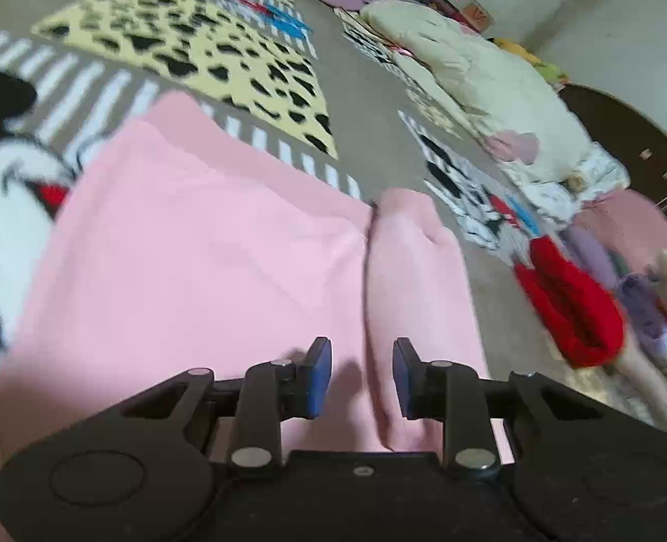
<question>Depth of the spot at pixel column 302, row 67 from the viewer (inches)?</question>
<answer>17.3 in</answer>
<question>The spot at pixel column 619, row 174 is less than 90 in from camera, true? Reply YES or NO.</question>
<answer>YES</answer>
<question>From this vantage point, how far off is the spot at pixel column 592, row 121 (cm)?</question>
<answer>117.1 cm</answer>
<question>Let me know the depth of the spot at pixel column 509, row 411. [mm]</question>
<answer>86 mm</answer>
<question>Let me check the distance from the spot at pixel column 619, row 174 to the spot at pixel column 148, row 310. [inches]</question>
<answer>54.7 in</answer>
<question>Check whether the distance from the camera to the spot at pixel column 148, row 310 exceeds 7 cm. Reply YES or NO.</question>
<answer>YES</answer>
